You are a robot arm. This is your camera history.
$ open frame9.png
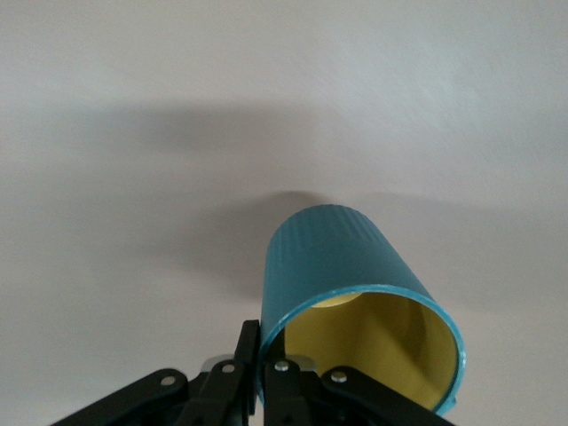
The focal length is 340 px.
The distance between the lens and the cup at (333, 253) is 6.1 inches.
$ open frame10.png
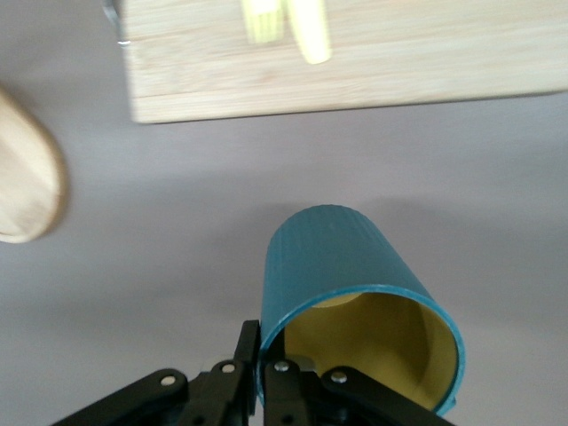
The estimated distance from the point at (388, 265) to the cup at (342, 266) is 0.8 inches.
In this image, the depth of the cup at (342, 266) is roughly 5.5 inches.
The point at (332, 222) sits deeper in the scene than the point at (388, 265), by 1.5 inches.
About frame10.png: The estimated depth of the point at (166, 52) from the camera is 10.9 inches.
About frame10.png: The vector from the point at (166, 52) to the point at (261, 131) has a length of 3.9 inches.
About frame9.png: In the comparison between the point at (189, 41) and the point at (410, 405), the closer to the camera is the point at (410, 405).
